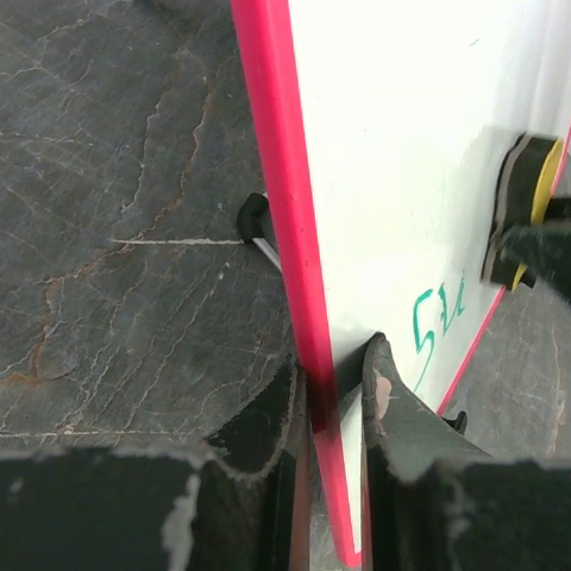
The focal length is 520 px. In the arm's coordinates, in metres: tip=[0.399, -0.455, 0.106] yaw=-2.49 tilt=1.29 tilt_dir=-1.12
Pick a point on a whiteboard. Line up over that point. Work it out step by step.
Whiteboard: pixel (399, 88)
Going straight down, the gripper lands at: (210, 392)
Offset right in the picture ≈ -0.021 m, after correcting for the viewing angle (in raw pixels, the point is right of the landing spot)
Offset up in the picture ≈ 0.045 m
Picture right, in the arm's axes = (cos(yaw), sin(yaw)) = (cos(-2.49), sin(-2.49)) = (-0.795, -0.606)
Picture up, in the arm's axes = (-sin(yaw), cos(yaw)) = (0.606, -0.795)
Move = offset right × picture right + offset up × picture up = -0.021 × (-0.795, -0.606) + 0.045 × (0.606, -0.795) = (0.044, -0.023) m
New position = tip + move = (0.399, -0.455) + (0.044, -0.023) = (0.443, -0.478) m
Length of the move = √(0.044² + (-0.023)²) = 0.050 m
Lined up to begin with (within 0.02 m)? 0.050 ≥ 0.02, so no
